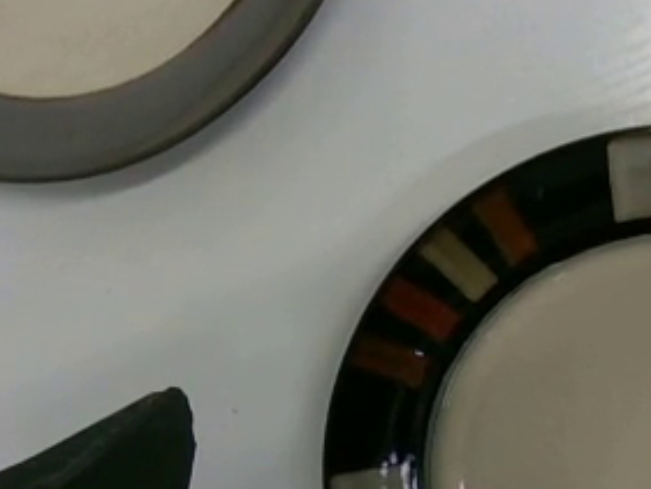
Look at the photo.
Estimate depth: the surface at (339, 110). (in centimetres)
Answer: approximately 30.5 cm
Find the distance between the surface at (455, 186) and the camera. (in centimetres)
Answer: approximately 29.6 cm
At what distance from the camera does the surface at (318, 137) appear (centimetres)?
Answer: approximately 30.7 cm
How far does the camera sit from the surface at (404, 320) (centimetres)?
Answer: approximately 28.4 cm
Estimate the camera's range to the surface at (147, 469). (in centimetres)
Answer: approximately 13.3 cm
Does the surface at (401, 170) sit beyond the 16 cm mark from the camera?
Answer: yes
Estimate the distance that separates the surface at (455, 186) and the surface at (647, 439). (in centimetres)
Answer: approximately 10.4 cm
